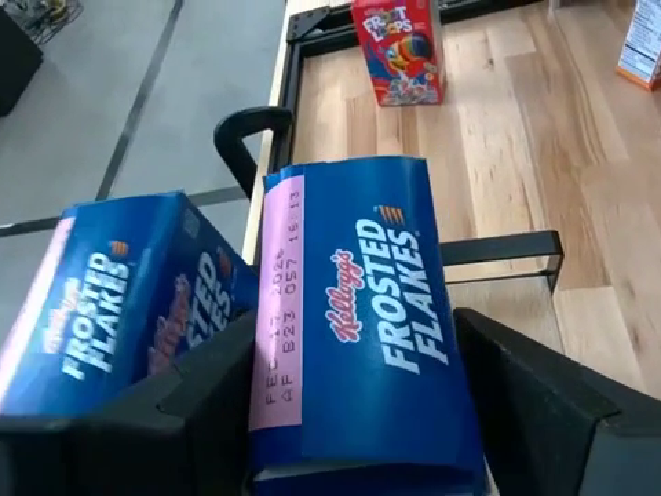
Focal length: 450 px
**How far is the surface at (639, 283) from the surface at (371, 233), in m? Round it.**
Around 0.33 metres.

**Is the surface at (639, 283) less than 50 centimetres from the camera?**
Yes.

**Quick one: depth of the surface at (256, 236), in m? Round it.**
Around 0.45 metres.

